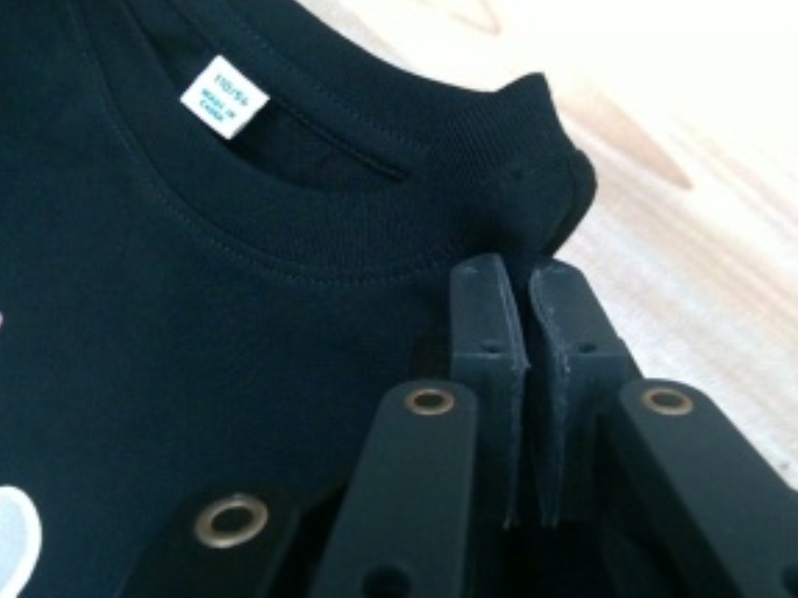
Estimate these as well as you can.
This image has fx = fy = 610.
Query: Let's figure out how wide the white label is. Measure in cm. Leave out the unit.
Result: 1.4
